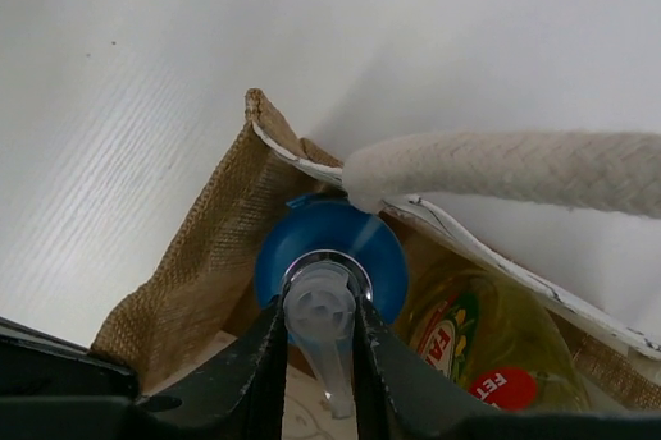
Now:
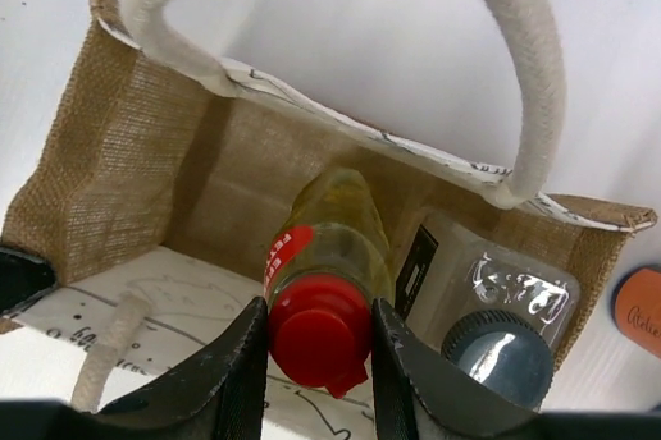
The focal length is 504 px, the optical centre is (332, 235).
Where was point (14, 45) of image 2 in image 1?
[94, 90]
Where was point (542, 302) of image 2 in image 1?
out of view
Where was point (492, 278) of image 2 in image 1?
out of view
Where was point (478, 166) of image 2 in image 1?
[653, 348]
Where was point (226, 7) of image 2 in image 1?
[324, 85]
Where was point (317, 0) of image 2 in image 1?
[420, 93]
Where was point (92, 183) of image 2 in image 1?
[191, 283]
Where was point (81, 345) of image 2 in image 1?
out of view
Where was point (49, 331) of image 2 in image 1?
out of view
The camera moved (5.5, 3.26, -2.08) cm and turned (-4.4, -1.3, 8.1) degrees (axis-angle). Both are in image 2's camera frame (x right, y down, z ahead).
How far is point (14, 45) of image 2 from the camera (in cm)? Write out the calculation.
Match in image 1: (94, 90)
Lens distortion: small
With the camera's turn undone = (94, 90) rotated by (4.4, 1.3, -8.1) degrees = (82, 84)
Shift in x = 82 − 14 = 68 px
Pixels from centre = 82 − 332 = -250 px
Depth = (focal length × move right − pixels from centre × move ahead) / shift = (504 × 5.5 − (-250) × (-2.08)) / 68 = (2772 − 520) / 68 = 2252 / 68 = 33.1 cm
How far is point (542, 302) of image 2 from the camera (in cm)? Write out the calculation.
Match in image 1: out of view, so can't triangulate
Depth ≈ 17.3 cm
